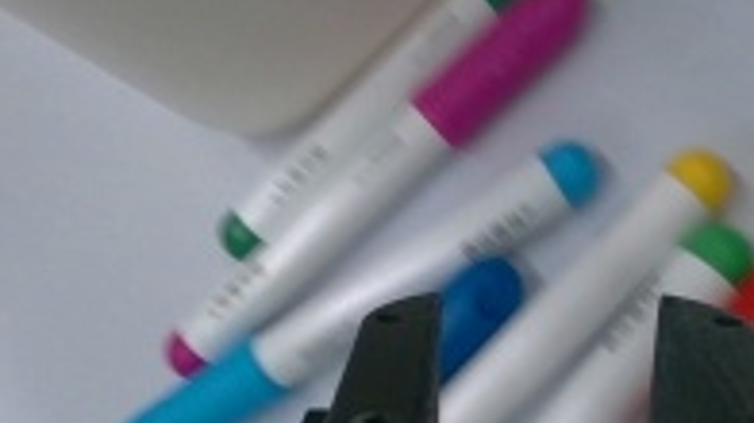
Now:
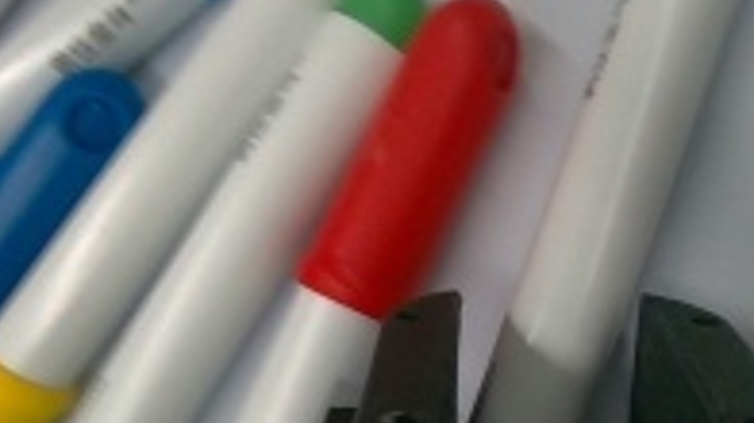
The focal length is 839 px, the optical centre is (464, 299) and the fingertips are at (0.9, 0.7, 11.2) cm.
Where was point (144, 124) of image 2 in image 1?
[532, 308]
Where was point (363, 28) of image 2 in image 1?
[706, 265]
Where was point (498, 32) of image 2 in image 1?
out of view
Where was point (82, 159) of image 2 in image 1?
[481, 324]
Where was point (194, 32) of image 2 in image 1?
[560, 233]
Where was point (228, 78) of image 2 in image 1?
[599, 285]
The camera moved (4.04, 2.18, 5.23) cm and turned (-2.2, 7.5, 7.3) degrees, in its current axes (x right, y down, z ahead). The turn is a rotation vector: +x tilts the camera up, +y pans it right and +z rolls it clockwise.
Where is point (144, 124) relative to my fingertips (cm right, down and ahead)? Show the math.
In image 1: (532, 308)
Lens distortion: small
Corrected for the turn = (532, 308) rotated by (2.2, -7.5, -7.3) degrees = (421, 274)
Disparity in x = 421 − 144 = 277 px
Pixels from centre = 421 − 464 = -43 px
Depth = (focal length × move right − pixels from centre × move ahead) ÷ disparity = (839 × 4.04 − (-43) × 5.23) ÷ 277 = (3389.56 − (-224.89)) ÷ 277 = 3614.45 ÷ 277 = 13.0 cm
Right of the camera = (x − centre x) × depth ÷ focal length = (144 − 464) × 13.0 ÷ 839 = -5.0 cm
Down from the camera = (y − centre y) × depth ÷ focal length = (124 − 299) × 13.0 ÷ 839 = -2.7 cm
From the fingertips = (right, down, depth) − fingertips = (-5.0, -2.7, 13.0) − (0.9, 0.7, 11.2) = (-5.9, -3.4, 1.8) cm
Is that point where the fingertips would close? no
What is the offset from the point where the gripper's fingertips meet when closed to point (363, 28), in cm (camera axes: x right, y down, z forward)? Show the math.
In image 1: (706, 265)
Lens distortion: small
Corrected for the turn = (706, 265) rotated by (2.2, -7.5, -7.3) degrees = (583, 211)
Disparity in x = 583 − 363 = 220 px
Pixels from centre = 583 − 464 = 119 px
Depth = (focal length × move right − pixels from centre × move ahead) ÷ disparity = (839 × 4.04 − 119 × 5.23) ÷ 220 = (3389.56 − 622.37) ÷ 220 = 2767.19 ÷ 220 = 12.6 cm
Right of the camera = (x − centre x) × depth ÷ focal length = (363 − 464) × 12.6 ÷ 839 = -1.5 cm
Down from the camera = (y − centre y) × depth ÷ focal length = (28 − 299) × 12.6 ÷ 839 = -4.1 cm
From the fingertips = (right, down, depth) − fingertips = (-1.5, -4.1, 12.6) − (0.9, 0.7, 11.2) = (-2.4, -4.8, 1.4) cm
Is that point where the fingertips would close? no
